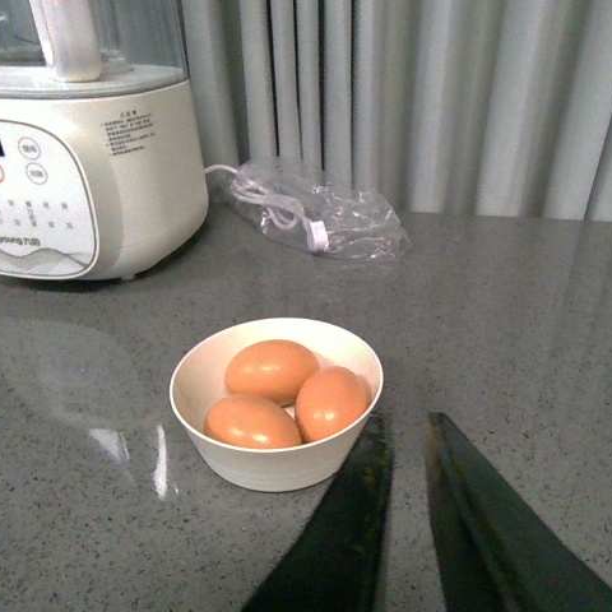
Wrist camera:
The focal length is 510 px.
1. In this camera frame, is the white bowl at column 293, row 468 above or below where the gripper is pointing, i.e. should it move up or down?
Down
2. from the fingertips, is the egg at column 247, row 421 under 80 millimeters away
No
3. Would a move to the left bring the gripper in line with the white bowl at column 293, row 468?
Yes
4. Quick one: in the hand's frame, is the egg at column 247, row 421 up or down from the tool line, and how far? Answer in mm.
Down 110 millimeters
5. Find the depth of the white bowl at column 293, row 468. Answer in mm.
252 millimeters
